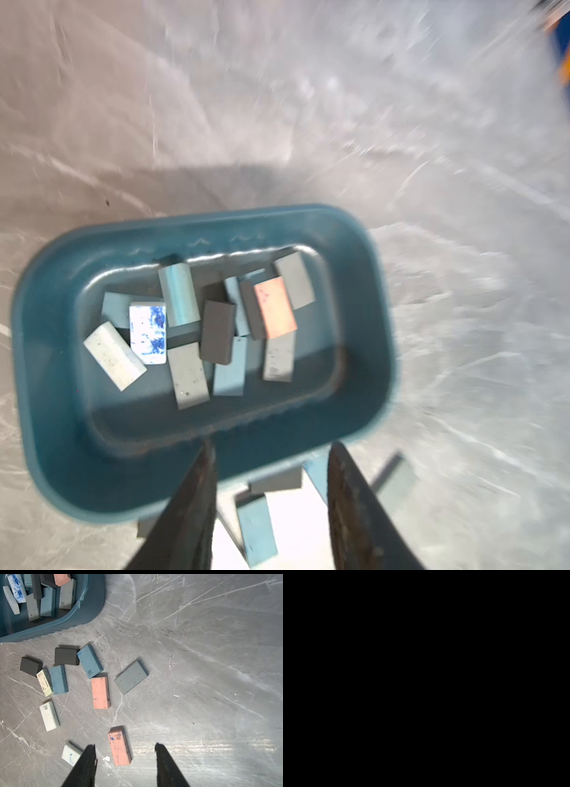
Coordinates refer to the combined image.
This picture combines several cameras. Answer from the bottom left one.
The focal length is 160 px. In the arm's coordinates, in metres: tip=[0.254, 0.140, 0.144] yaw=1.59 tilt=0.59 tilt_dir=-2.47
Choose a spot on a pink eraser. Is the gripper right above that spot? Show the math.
Pink eraser: at (120, 749)
Spot straight below the gripper: (164, 701)
Gap right in the image: about -0.061 m
Gap up in the image: about -0.068 m
Image right, in the arm's axes = (cos(yaw), sin(yaw)) = (cos(1.59), sin(1.59)) = (-0.019, 1.000)
Image up, in the arm's axes = (-sin(yaw), cos(yaw)) = (-1.000, -0.019)
Move = gap right * image right + gap up * image up = -0.061 * (-0.019, 1.000) + (-0.068) * (-1.000, -0.019) = (0.069, -0.060) m
New position = tip + move = (0.254, 0.140) + (0.069, -0.060) = (0.323, 0.080) m
Distance to move = sqrt(0.069^2 + (-0.060)^2) = 0.091 m
Lined up (within 0.02 m)? 0.091 >= 0.02, so no
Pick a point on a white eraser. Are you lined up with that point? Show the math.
White eraser: at (71, 754)
Spot straight below the gripper: (164, 701)
Gap right in the image: about -0.149 m
Gap up in the image: about -0.092 m
Image right, in the arm's axes = (cos(yaw), sin(yaw)) = (cos(1.59), sin(1.59)) = (-0.019, 1.000)
Image up, in the arm's axes = (-sin(yaw), cos(yaw)) = (-1.000, -0.019)
Move = gap right * image right + gap up * image up = -0.149 * (-0.019, 1.000) + (-0.092) * (-1.000, -0.019) = (0.095, -0.147) m
New position = tip + move = (0.254, 0.140) + (0.095, -0.147) = (0.349, -0.007) m
Distance to move = sqrt(0.095^2 + (-0.147)^2) = 0.175 m
Lined up (within 0.02 m)? 0.175 >= 0.02, so no
